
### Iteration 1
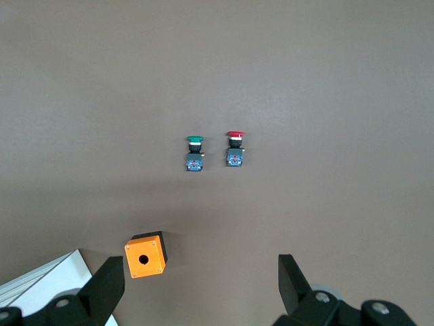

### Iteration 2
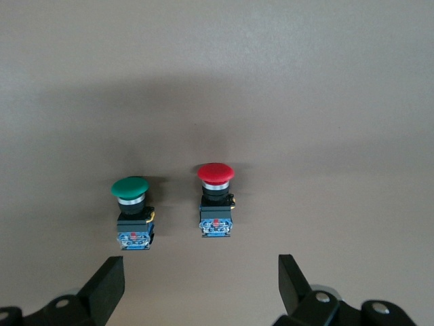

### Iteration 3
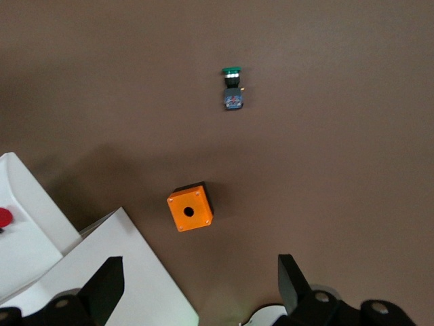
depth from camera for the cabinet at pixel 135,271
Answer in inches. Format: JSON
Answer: {"answer_in": 22.1}
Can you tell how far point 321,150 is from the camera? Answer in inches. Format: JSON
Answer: {"answer_in": 21.3}
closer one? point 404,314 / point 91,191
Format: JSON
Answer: {"answer": "point 404,314"}
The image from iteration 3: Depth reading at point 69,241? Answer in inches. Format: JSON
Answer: {"answer_in": 18.6}
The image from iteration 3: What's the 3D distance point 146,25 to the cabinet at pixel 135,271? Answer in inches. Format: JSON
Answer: {"answer_in": 20.1}
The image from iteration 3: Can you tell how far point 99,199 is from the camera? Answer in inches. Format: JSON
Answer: {"answer_in": 25.0}
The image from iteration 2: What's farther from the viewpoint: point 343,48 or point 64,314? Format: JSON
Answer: {"answer": "point 343,48"}
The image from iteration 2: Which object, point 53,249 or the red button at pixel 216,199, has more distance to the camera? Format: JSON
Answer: {"answer": "point 53,249"}
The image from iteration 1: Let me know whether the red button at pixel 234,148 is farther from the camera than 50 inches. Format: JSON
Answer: {"answer": false}
